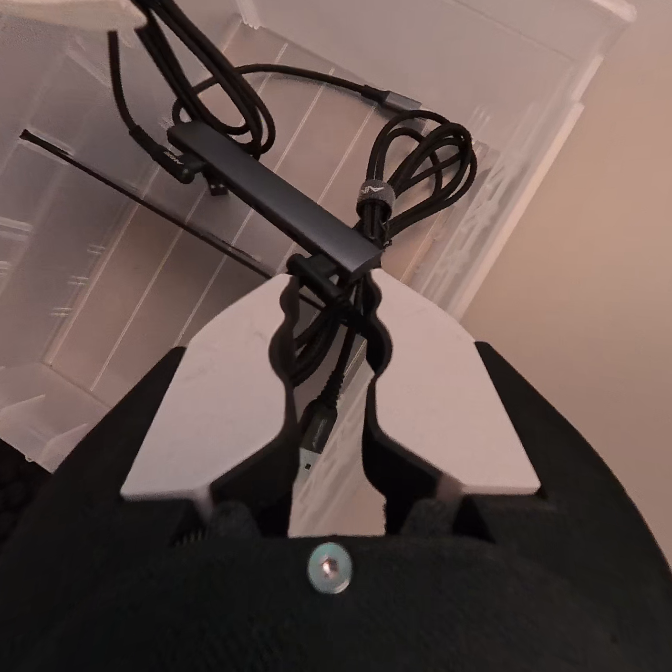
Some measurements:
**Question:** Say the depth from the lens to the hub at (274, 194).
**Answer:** It's about 15.0 centimetres away.

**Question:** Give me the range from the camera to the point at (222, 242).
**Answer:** I'd estimate 24.1 centimetres.

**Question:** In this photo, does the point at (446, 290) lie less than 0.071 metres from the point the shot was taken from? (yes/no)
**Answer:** No.

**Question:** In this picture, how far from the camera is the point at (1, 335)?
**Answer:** Somewhere near 22.2 centimetres.

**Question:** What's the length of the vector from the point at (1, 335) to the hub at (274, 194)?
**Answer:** Looks like 19.0 centimetres.

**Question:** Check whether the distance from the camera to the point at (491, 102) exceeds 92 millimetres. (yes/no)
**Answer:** Yes.

